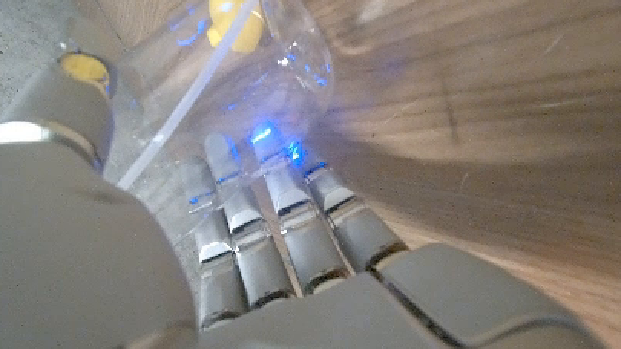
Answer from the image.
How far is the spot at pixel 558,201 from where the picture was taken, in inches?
roughly 5.1 in
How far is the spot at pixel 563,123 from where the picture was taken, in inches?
roughly 4.6 in
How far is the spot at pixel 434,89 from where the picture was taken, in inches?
roughly 5.7 in
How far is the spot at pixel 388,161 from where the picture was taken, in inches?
roughly 7.4 in
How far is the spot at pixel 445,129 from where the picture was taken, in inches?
roughly 5.9 in
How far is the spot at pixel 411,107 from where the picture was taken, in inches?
roughly 6.2 in
